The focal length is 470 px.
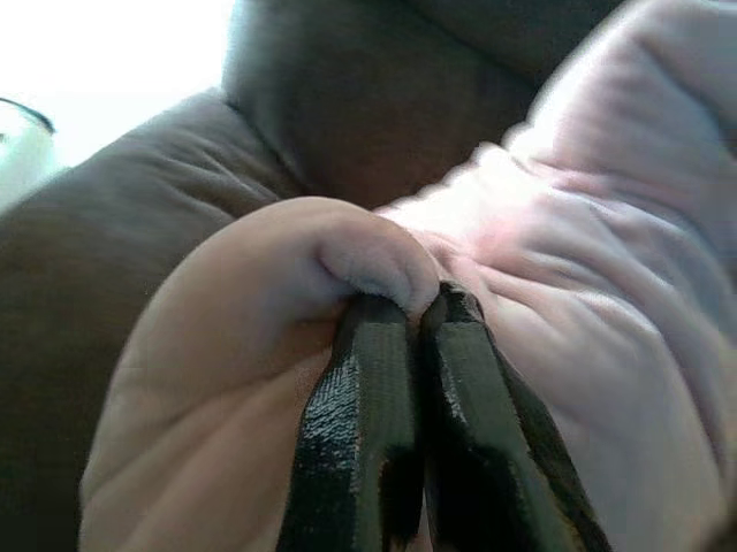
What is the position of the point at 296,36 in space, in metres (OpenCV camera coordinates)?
(-0.074, -0.243, 0.467)

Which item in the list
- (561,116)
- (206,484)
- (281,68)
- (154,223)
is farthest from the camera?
(281,68)

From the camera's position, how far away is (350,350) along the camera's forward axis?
0.07 meters

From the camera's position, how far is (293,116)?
495 mm

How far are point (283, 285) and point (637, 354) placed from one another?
9.3 cm

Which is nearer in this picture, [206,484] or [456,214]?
[206,484]

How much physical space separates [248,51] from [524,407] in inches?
20.13

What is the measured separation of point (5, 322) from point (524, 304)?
297mm

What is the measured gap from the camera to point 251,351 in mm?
95

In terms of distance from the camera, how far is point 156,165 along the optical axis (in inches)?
17.44

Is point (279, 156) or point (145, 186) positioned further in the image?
point (279, 156)

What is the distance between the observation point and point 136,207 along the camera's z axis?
0.40 meters

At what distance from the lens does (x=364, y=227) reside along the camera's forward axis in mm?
92

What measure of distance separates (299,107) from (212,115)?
0.353 ft

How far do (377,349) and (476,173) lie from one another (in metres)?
0.15

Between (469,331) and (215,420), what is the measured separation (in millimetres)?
56

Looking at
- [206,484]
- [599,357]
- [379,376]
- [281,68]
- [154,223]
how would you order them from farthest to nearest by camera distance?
[281,68], [154,223], [599,357], [206,484], [379,376]

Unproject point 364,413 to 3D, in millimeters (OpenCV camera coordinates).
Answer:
(-1, 18, 60)

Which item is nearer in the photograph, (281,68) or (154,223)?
(154,223)

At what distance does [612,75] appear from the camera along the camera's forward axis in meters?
0.16

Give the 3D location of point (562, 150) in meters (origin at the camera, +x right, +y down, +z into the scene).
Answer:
(0.071, -0.047, 0.171)

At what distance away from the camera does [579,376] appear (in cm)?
11.2

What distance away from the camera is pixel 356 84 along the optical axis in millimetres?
481
